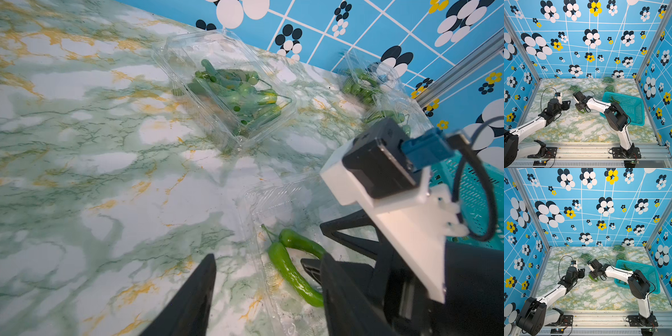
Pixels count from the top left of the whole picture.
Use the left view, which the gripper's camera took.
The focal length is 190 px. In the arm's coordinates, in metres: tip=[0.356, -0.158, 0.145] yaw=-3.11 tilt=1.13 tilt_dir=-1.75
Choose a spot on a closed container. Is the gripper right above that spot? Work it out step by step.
Closed container: at (228, 93)
Going straight down, the gripper lands at: (212, 282)
Offset right in the image ≈ -0.022 m, ignoring height (the point only appears right of the landing spot because of the viewpoint)
Offset up in the image ≈ 0.195 m
Image right, in the arm's axes = (cos(yaw), sin(yaw)) = (cos(-3.11), sin(-3.11)) = (-1.000, -0.032)
Image up, in the arm's axes = (-sin(yaw), cos(yaw)) = (0.032, -1.000)
Move = offset right × image right + offset up × image up = -0.022 × (-1.000, -0.032) + 0.195 × (0.032, -1.000) = (0.028, -0.194) m
New position = tip + move = (0.356, -0.158) + (0.028, -0.194) = (0.384, -0.352) m
Length of the move = √(0.028² + (-0.194)²) = 0.196 m
Lined up (within 0.02 m)? 0.196 ≥ 0.02, so no
